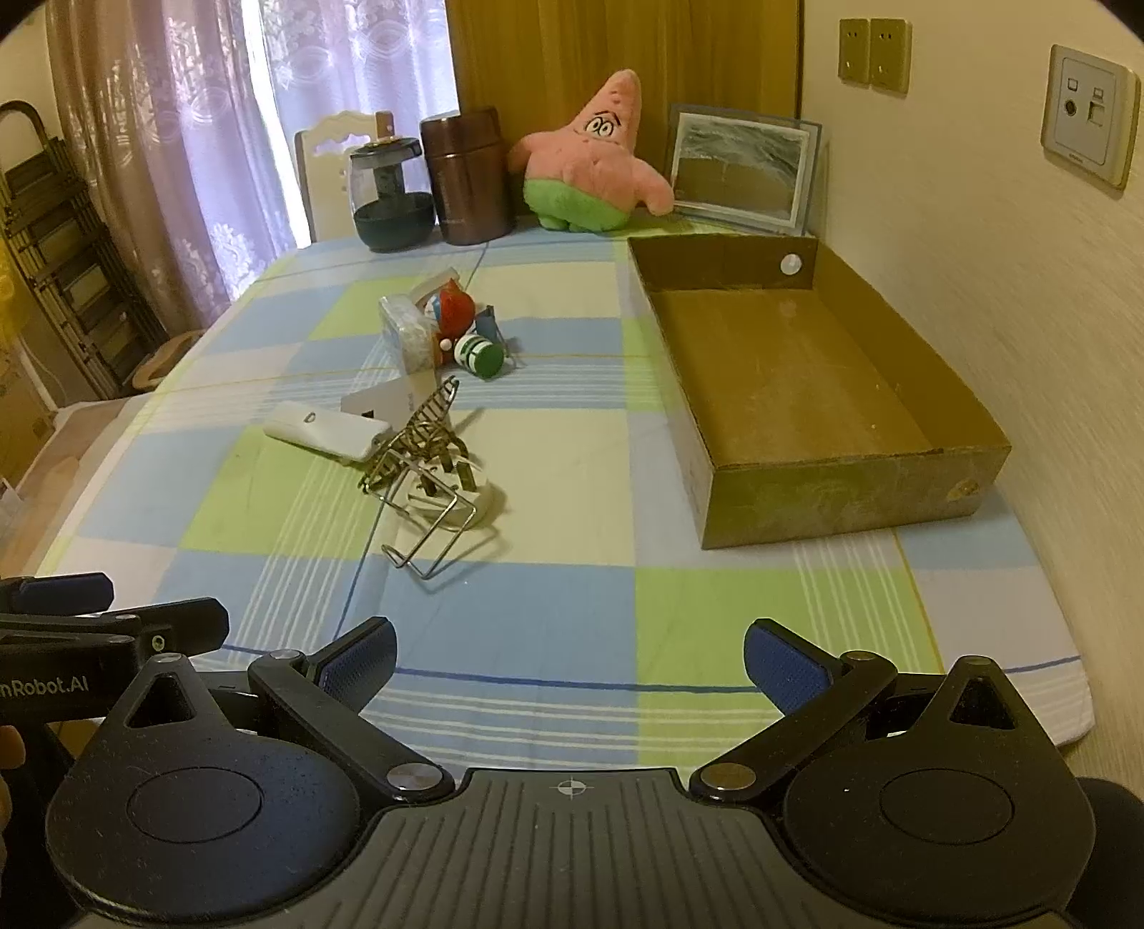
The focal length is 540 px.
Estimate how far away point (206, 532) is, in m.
0.346
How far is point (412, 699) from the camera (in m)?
0.256
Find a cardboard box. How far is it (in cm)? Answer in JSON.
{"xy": [816, 417], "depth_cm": 37.8}
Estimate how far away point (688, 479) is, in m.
0.326
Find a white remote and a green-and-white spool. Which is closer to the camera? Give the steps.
White remote: pixel (335, 434), depth ≈ 38.4 cm
Green-and-white spool: pixel (474, 353), depth ≈ 42.8 cm
Comparison: 38.4 < 42.8
Closer: white remote
